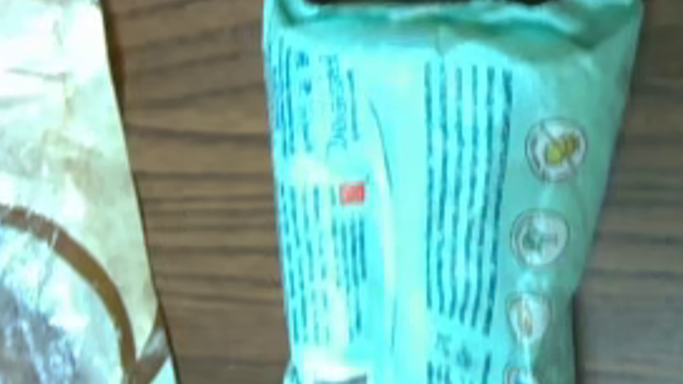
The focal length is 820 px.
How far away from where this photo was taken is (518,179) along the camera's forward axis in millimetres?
156

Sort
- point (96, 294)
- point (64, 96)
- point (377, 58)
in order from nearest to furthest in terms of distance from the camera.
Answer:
point (377, 58) → point (64, 96) → point (96, 294)

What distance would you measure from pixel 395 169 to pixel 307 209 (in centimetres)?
2.4

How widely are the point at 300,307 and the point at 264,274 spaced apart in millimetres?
35

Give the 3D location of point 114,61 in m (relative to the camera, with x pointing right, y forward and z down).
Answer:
(-0.055, 0.222, -0.032)

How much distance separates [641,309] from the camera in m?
0.185

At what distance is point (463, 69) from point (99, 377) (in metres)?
0.152

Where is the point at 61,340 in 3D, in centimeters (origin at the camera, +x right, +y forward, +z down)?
(-7.5, 24.0, 4.2)

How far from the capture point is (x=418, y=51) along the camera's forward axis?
0.154 metres

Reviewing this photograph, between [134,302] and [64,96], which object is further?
[134,302]

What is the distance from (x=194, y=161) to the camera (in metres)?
0.223

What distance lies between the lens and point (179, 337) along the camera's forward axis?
249mm

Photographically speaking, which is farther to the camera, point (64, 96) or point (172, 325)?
point (172, 325)

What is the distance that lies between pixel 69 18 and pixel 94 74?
14mm

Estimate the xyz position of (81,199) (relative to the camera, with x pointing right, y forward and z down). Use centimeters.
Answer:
(-6.6, 22.9, 0.3)

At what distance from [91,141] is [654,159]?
0.464ft

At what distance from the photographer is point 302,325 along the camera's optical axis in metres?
0.197

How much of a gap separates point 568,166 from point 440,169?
0.025 metres

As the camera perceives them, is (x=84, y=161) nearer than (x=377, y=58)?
No

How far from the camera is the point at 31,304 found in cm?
23.5

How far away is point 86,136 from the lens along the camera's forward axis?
225 millimetres

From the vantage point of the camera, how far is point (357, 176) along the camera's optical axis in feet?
0.561

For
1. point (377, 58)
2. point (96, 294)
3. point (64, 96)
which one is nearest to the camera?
point (377, 58)
